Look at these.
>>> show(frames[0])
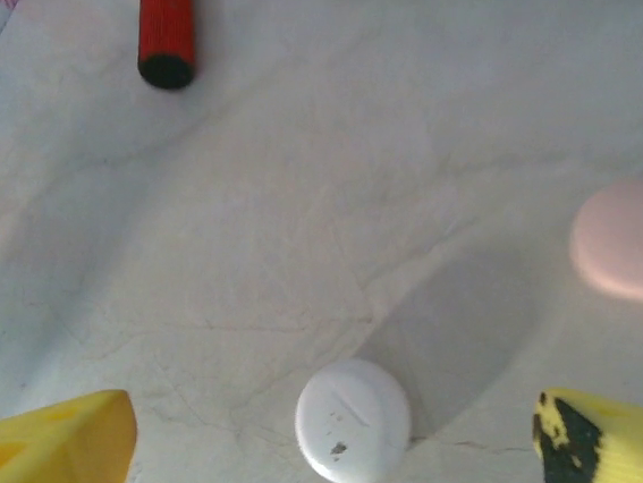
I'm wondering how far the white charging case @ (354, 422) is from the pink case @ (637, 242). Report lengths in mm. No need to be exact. ~123mm
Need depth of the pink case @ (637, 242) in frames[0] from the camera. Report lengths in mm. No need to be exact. It's 146mm away.
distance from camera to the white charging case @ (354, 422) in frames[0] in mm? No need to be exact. Estimated at 181mm.
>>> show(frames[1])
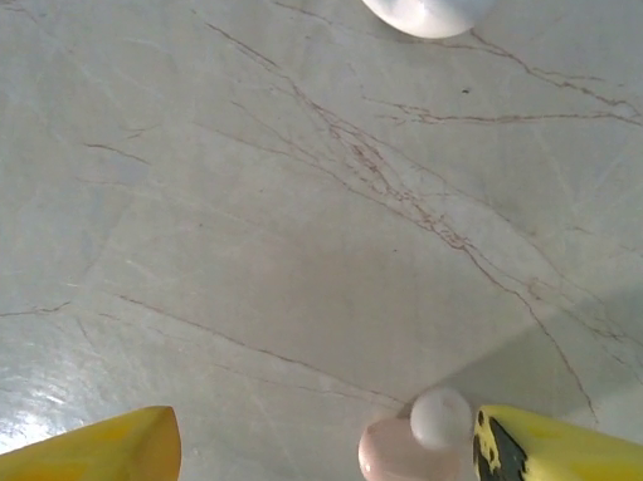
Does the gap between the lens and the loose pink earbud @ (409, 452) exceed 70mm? Yes
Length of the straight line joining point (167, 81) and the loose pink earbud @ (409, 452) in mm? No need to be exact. It comes to 97mm.
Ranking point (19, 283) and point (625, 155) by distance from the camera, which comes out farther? Point (19, 283) is more distant.
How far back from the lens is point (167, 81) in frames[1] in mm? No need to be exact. Looks like 106mm.
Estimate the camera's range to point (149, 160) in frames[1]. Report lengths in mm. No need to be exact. Depth: 113mm.
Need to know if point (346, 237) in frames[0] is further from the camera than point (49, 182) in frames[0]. No
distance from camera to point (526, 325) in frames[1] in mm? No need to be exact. I'd estimate 98mm.
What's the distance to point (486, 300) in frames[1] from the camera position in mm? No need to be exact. Somewhere near 99mm.
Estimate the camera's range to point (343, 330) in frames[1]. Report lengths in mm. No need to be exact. The camera is 110mm from point (343, 330) in frames[1].
